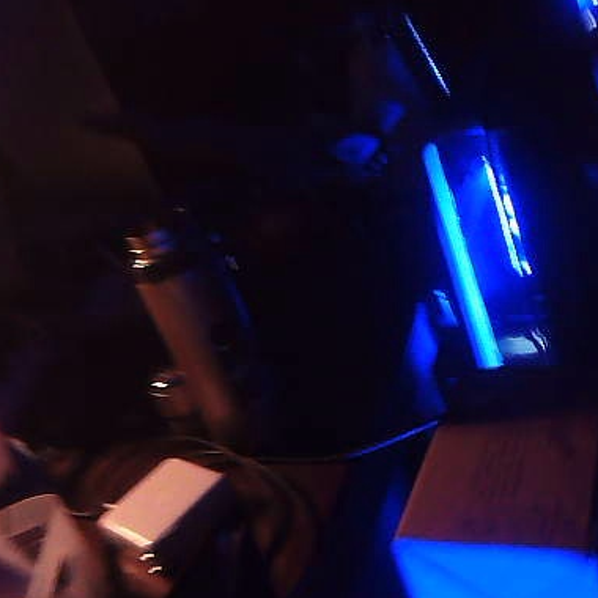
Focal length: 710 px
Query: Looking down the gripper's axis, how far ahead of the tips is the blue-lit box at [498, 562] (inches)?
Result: 7.7
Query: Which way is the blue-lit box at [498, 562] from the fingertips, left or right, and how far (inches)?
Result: 4.6 to the right
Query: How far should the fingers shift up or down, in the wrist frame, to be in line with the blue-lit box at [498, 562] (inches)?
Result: 10.7 down
